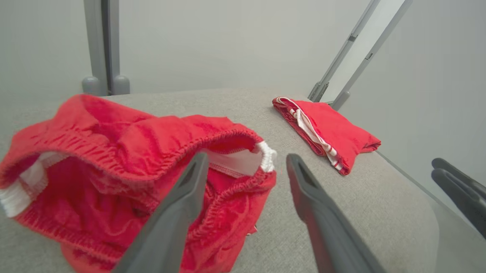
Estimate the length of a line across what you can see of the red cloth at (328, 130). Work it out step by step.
Physical span: about 17.0 cm
Edges: (288, 98), (357, 154)
Span in pixels = sqrt((357 - 288)^2 + (154 - 98)^2) = 89 px
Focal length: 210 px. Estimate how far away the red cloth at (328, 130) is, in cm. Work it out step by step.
Distance = focal length * physical span / span in pixels = 210 * 17.0 / 89 = 40.1 cm
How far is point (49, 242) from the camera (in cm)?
15.0
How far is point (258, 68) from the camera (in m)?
0.832
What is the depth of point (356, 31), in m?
1.019
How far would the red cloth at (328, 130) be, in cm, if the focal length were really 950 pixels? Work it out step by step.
Distance = focal length * physical span / span in pixels = 950 * 17.0 / 89 = 181.5 cm
